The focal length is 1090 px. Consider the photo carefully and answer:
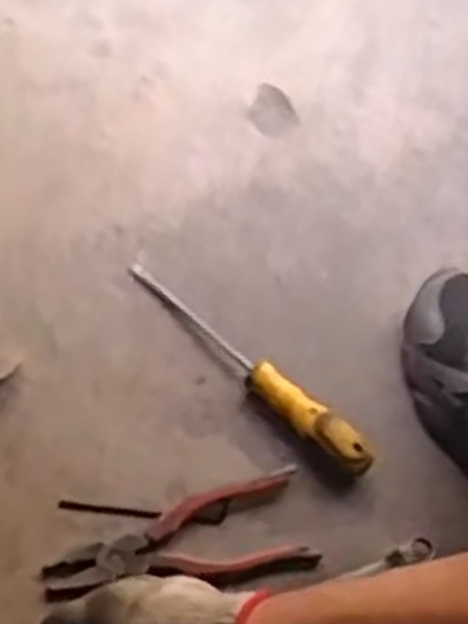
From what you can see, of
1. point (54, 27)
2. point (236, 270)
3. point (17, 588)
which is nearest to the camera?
point (17, 588)

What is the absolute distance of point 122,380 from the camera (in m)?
0.85

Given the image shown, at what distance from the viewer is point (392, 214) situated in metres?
0.97

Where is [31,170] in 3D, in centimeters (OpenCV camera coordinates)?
(-17.2, -11.8, 94.7)

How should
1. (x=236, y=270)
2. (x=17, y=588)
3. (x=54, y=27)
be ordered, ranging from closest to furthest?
1. (x=17, y=588)
2. (x=236, y=270)
3. (x=54, y=27)

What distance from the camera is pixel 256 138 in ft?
3.28

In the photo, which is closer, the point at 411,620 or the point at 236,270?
the point at 411,620

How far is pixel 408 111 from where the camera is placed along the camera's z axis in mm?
1033

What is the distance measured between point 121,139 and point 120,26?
129 millimetres

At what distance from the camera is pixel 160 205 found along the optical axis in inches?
37.32

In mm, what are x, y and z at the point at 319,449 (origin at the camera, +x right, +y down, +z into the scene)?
(64, 102, 815)

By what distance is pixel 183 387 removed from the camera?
0.86 meters

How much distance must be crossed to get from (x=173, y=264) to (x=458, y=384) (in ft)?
0.85

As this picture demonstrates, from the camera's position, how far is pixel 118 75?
1.02 meters

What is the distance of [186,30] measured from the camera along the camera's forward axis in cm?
104.6

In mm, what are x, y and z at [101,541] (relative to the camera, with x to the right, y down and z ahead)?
(-96, 167, 780)

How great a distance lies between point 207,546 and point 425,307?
0.839 ft

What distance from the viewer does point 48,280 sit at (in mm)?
889

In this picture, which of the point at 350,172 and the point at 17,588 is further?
the point at 350,172

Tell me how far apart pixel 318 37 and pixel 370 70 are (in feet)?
0.19

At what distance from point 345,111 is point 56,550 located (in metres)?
0.48

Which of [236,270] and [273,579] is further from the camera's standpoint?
[236,270]

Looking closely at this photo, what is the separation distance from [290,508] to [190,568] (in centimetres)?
8.9
